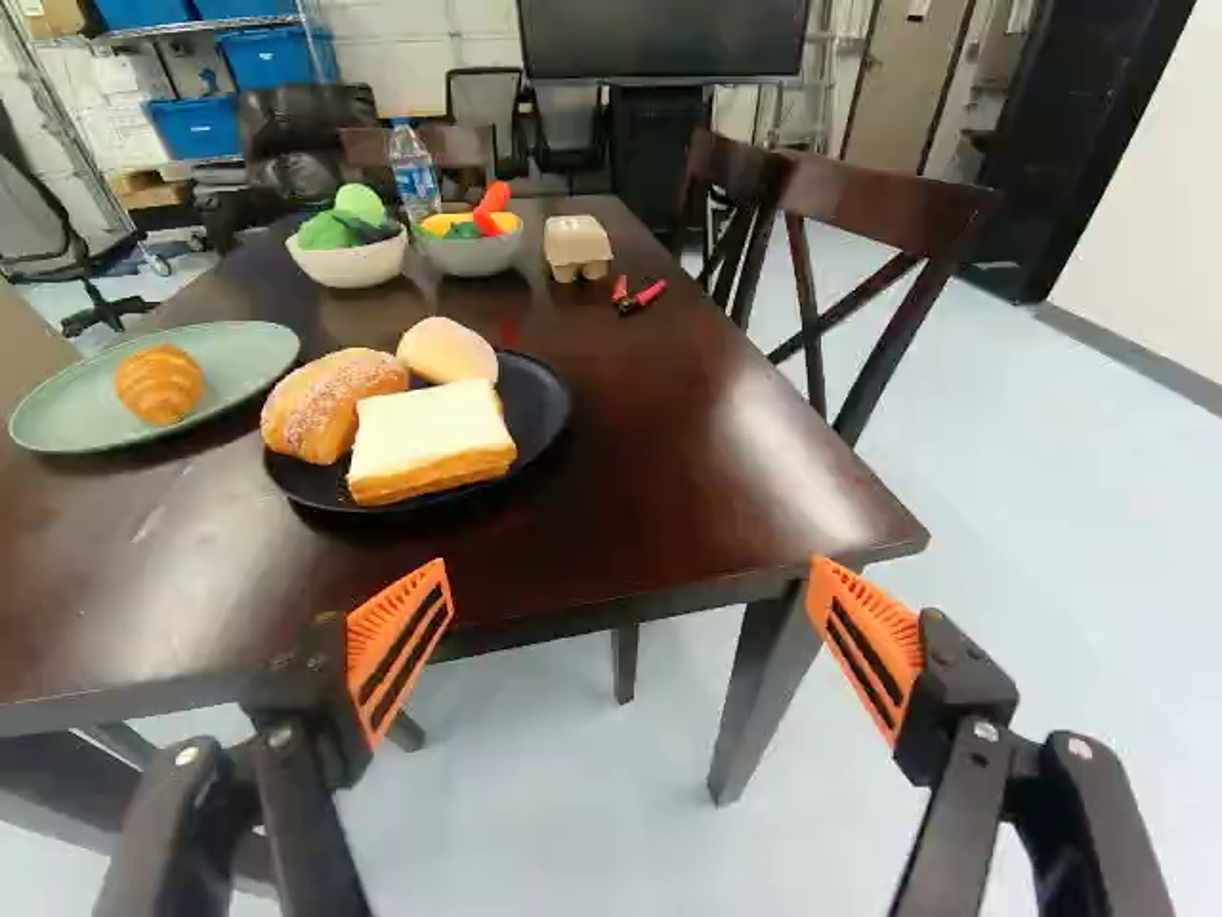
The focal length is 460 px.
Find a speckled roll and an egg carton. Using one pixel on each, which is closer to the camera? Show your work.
Speckled roll: pixel (327, 405), depth ≈ 36.5 cm
Egg carton: pixel (577, 247), depth ≈ 67.8 cm
Depths: 36.5 < 67.8
Answer: speckled roll
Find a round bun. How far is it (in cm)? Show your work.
Pixel: (449, 348)
Opposite edges: (398, 347), (495, 353)
Apparent size = sqrt((495 - 398)^2 + (353 - 347)^2) = 97 px
Actual size ≈ 9.3 cm
Depth = focal length * actual size / apparent size = 460 * 9.3 / 97 = 44.1 cm
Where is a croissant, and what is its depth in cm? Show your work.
Pixel: (159, 383)
Opposite edges: (130, 411), (186, 356)
Apparent size = sqrt((186 - 130)^2 + (411 - 356)^2) = 78 px
Actual size ≈ 7.1 cm
Depth = focal length * actual size / apparent size = 460 * 7.1 / 78 = 41.9 cm
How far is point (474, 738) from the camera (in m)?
0.877
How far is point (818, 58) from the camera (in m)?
3.806
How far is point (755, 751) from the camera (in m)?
0.620
